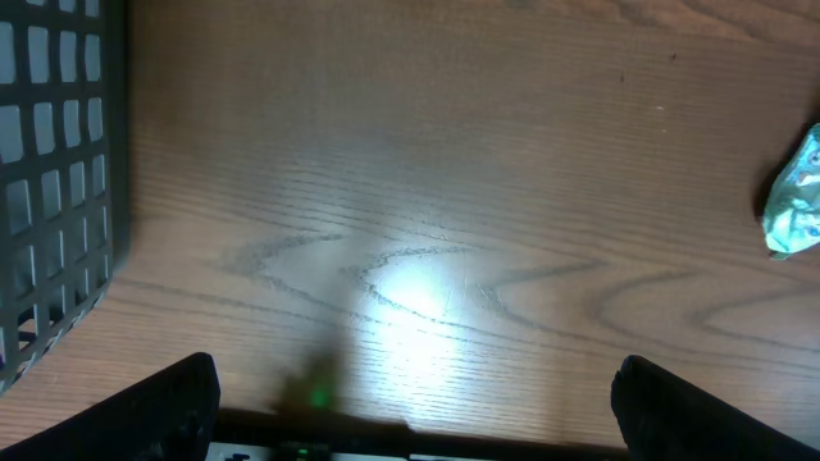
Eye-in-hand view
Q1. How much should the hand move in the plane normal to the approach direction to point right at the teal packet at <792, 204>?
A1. The in-plane displacement from the gripper axis to the teal packet at <792, 204> amounts to 10.9 inches right and 1.7 inches down.

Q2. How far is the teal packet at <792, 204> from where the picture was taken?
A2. The teal packet at <792, 204> sits about 11.8 inches away.

